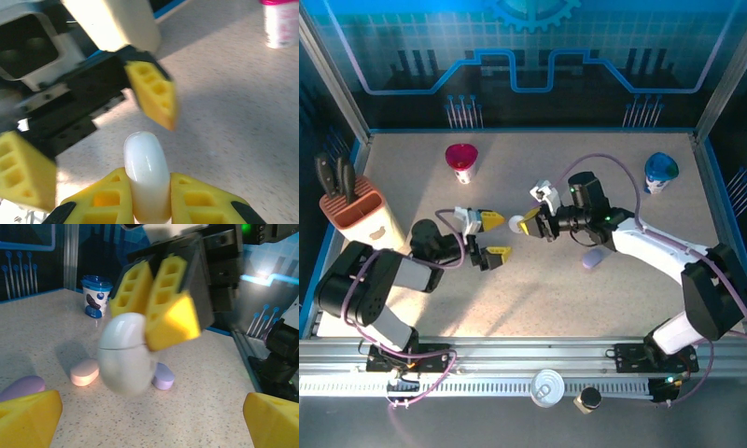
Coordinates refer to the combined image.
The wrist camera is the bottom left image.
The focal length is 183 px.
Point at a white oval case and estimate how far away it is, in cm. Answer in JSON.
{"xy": [124, 354], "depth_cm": 9.0}
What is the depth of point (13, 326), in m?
0.426
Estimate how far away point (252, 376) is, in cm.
44.9
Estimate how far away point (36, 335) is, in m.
0.411
